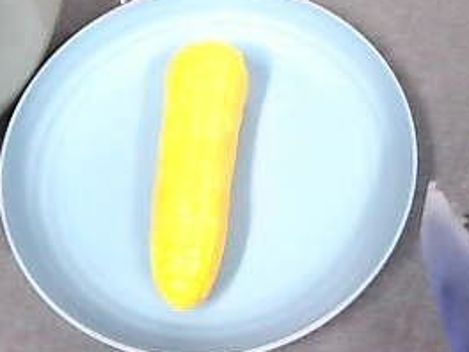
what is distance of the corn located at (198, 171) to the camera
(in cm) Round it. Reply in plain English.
The depth of the corn located at (198, 171) is 37 centimetres.

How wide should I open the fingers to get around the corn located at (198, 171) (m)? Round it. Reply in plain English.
A grasp on the corn located at (198, 171) requires a jaw opening of about 0.04 metres.

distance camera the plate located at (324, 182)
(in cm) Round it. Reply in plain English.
Looking through the camera, the plate located at (324, 182) is about 39 centimetres away.

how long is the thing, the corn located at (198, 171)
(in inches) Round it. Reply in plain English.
A ruler laid along the corn located at (198, 171) would read about 5 inches.

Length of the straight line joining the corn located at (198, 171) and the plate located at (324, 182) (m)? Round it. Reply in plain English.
The segment joining the corn located at (198, 171) and the plate located at (324, 182) has a length of 0.07 metres.

